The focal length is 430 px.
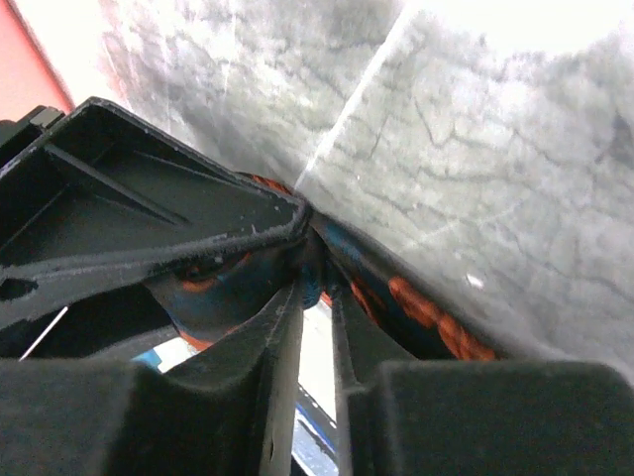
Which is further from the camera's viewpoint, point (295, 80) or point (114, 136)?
point (114, 136)

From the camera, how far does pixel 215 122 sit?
163mm

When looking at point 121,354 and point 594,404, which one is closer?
point 594,404

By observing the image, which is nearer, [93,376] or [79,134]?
[93,376]

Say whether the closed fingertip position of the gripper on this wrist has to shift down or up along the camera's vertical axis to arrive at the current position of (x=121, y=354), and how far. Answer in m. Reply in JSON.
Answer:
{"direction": "down", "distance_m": 0.025}

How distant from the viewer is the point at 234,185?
142mm

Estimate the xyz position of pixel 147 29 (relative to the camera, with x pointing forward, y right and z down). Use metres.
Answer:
(0.163, -0.064, -0.078)

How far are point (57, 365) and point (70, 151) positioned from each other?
0.13 m

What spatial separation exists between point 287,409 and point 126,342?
0.08 m

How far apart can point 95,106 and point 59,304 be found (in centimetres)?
6.5

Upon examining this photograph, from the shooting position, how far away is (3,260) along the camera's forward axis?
12.7cm

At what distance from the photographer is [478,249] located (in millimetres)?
90

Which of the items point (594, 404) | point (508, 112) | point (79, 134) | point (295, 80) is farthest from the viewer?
point (79, 134)

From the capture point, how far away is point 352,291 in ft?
0.44

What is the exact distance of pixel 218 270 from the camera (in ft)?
0.43

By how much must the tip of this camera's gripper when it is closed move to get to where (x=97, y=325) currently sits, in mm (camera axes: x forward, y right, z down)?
(9, -80, 14)

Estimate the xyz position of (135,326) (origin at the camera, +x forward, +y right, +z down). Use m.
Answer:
(0.158, -0.066, 0.032)

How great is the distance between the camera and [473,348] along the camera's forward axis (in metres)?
0.11

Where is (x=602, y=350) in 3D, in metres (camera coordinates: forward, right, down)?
(0.079, 0.055, 0.021)

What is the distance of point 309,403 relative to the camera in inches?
13.55

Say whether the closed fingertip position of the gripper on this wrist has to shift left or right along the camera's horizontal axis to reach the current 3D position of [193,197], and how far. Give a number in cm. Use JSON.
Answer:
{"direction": "left", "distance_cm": 4.0}

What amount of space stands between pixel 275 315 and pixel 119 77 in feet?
0.62

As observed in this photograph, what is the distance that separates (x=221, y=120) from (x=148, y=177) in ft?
0.11

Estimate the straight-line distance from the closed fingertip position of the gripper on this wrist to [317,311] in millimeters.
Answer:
55

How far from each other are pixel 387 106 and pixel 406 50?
14 millimetres

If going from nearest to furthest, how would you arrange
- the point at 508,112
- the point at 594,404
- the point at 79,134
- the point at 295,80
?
the point at 594,404 → the point at 508,112 → the point at 295,80 → the point at 79,134

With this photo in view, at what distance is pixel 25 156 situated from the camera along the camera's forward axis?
0.420 ft
